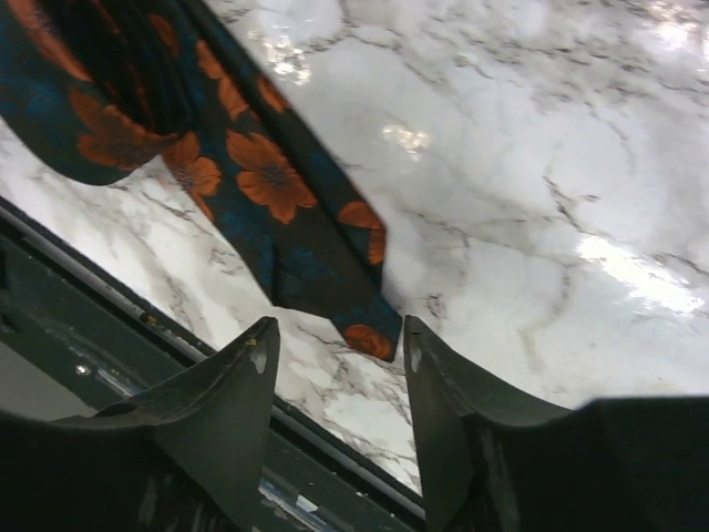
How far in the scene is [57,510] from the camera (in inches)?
1.75

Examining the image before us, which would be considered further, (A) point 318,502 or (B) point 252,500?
(A) point 318,502

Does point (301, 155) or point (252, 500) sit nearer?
point (252, 500)

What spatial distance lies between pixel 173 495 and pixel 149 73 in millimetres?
176

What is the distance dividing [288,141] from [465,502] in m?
0.154

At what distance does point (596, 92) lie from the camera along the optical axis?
0.459 feet

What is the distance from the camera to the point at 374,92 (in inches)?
6.55

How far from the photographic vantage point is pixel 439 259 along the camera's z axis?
189 millimetres

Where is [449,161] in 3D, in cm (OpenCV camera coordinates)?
(3.5, -4.1, 16.8)

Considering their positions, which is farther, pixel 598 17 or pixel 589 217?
pixel 589 217

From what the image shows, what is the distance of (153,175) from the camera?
0.228 metres

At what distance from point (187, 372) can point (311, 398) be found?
0.177 m

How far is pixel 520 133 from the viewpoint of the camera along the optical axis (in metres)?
0.154

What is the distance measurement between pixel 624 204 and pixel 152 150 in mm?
183

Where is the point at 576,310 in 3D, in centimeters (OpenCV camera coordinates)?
(8.9, 1.7, 17.6)

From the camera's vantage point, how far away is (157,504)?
0.203 feet

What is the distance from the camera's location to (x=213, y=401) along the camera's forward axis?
80 millimetres

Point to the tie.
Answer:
(299,223)
